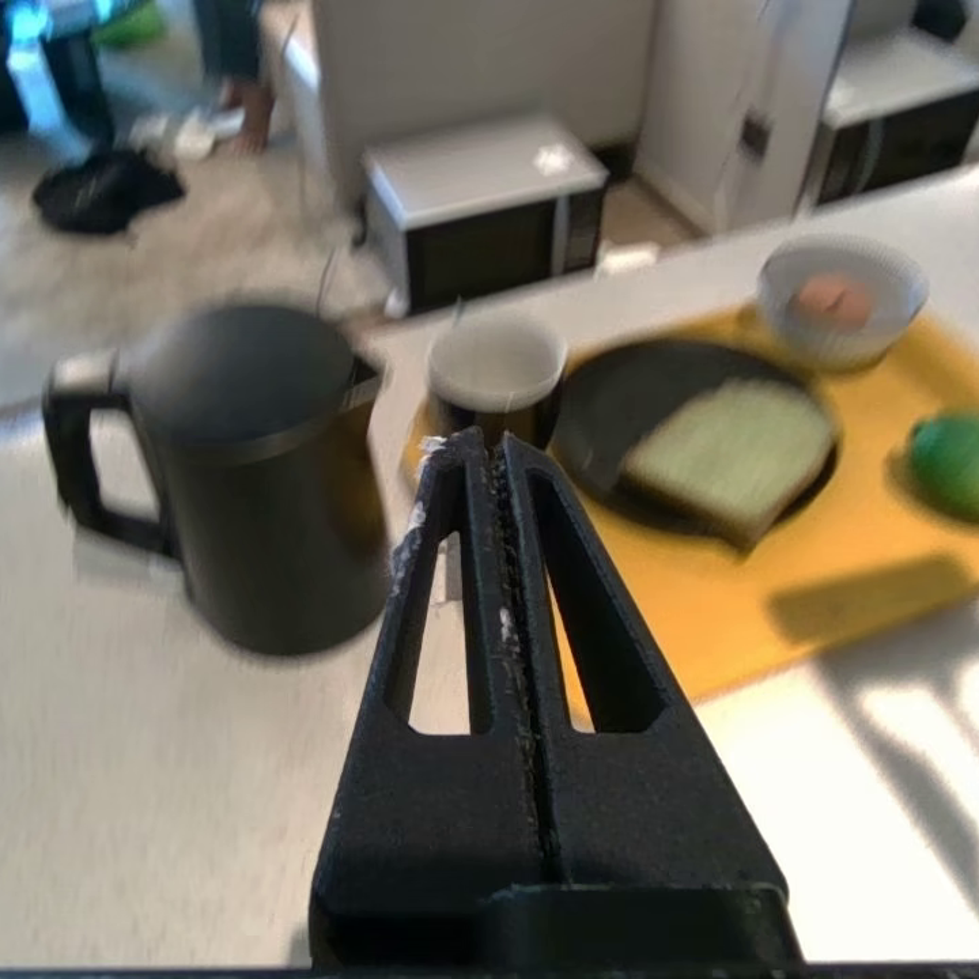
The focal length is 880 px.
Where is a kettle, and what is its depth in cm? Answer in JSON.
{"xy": [248, 385], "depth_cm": 43.9}
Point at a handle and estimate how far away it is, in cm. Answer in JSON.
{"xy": [84, 389], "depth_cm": 44.7}
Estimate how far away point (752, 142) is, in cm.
197.4
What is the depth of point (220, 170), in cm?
267.5
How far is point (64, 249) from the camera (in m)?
2.423
